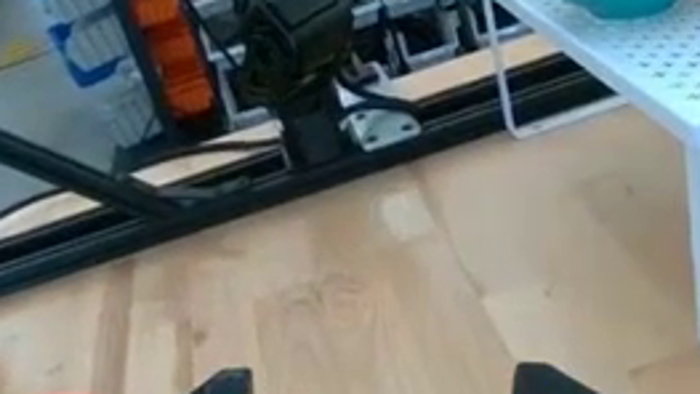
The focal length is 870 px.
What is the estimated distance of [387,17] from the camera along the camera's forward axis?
2.434 m

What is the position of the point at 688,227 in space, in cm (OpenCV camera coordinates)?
(20.6, 2.0, 54.3)

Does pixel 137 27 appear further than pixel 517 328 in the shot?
Yes

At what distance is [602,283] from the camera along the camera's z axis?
1.697 ft

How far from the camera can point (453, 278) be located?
0.563 meters

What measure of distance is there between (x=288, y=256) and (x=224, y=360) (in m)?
0.116

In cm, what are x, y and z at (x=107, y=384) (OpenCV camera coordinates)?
(-16.2, 12.5, 55.9)

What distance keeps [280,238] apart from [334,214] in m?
0.046

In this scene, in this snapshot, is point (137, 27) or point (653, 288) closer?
point (653, 288)

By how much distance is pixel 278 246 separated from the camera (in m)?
0.660

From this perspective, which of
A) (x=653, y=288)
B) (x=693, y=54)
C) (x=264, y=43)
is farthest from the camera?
(x=264, y=43)

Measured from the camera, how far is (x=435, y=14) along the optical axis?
2.456 m

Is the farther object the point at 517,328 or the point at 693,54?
the point at 517,328

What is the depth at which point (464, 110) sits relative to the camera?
738 mm

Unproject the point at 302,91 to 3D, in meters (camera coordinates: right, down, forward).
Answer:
(-0.040, -0.082, 0.690)

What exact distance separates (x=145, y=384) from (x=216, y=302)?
0.292 ft

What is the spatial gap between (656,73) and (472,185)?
0.249 metres

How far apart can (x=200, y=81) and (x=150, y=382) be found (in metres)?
2.479

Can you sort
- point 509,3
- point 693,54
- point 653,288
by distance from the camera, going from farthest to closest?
point 509,3
point 653,288
point 693,54

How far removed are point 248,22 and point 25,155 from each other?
0.205 metres

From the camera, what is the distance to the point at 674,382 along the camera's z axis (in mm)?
432

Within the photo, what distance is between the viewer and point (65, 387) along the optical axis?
1.866 feet

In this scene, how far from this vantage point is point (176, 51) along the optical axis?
9.540 ft
